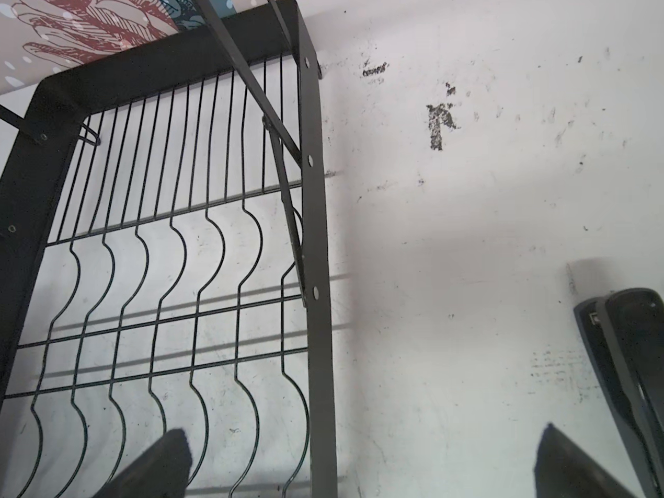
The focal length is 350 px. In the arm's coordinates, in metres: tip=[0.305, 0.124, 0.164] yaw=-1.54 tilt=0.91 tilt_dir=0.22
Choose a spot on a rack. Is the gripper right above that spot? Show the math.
Rack: at (157, 178)
Spot straight below the gripper: (412, 426)
Error right in the picture: about -0.238 m
Error up in the picture: about 0.206 m
Picture right, in the arm's axes = (cos(yaw), sin(yaw)) = (cos(-1.54), sin(-1.54)) = (0.031, -1.000)
Picture up, in the arm's axes = (-sin(yaw), cos(yaw)) = (1.000, 0.031)
Move = error right * picture right + error up * picture up = -0.238 * (0.031, -1.000) + 0.206 * (1.000, 0.031) = (0.199, 0.244) m
New position = tip + move = (0.305, 0.124) + (0.199, 0.244) = (0.504, 0.368) m
Distance to move = sqrt(0.199^2 + 0.244^2) = 0.315 m
Lined up (within 0.02 m)? 0.315 >= 0.02, so no
